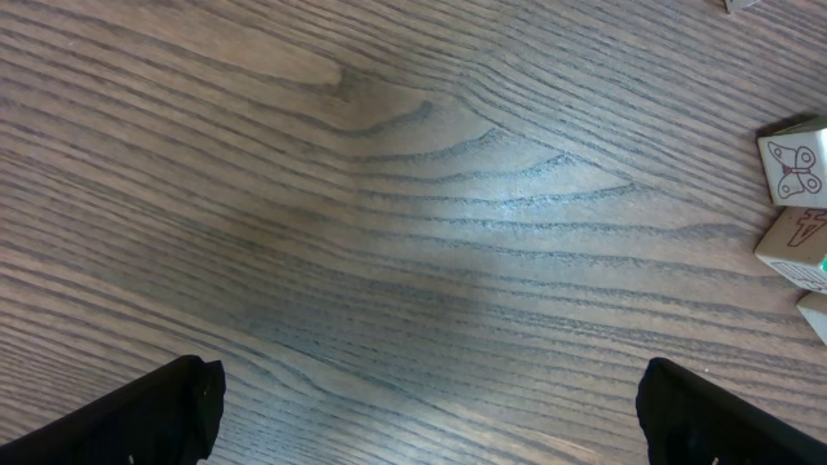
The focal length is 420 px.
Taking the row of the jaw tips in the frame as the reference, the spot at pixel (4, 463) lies below it.
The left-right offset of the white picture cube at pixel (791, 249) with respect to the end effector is 15.2 cm right.
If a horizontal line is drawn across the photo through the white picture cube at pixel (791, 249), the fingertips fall below it.
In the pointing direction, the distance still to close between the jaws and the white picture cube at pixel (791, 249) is 7.7 cm.
